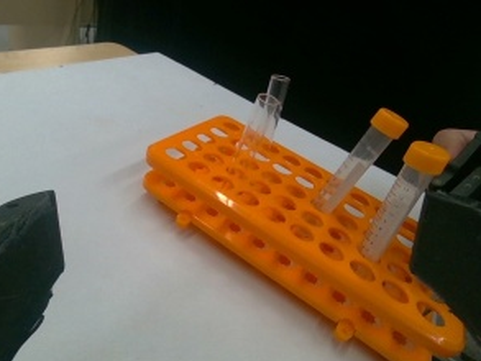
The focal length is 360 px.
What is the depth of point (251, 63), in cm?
118.7
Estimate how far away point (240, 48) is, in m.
1.20
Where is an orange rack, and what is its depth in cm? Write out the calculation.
Location: (255, 212)
Edges: (174, 134), (463, 343)
Size in pixels = sqrt((463 - 174)**2 + (343 - 134)**2) = 357 px
Real size ~ 24.2 cm
Distance from the camera = focal length * real size / size in pixels = 360 * 24.2 / 357 = 24.4 cm
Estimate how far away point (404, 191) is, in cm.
21.4
